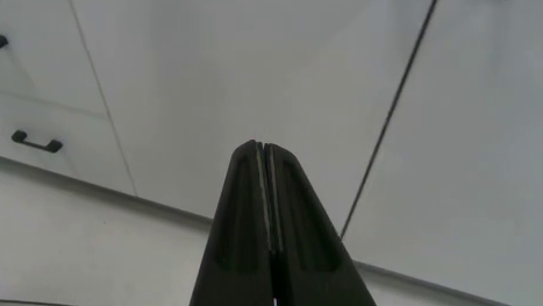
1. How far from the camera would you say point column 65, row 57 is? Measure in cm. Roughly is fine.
It's 53 cm away.
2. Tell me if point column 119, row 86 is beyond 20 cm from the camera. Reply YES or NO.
YES
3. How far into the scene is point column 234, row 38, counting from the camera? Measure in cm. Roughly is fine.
45 cm or so.
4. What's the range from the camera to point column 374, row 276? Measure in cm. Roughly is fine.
Roughly 81 cm from the viewpoint.
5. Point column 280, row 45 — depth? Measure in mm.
About 446 mm from the camera.
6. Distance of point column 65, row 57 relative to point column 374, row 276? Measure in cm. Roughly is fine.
Roughly 71 cm in a straight line.
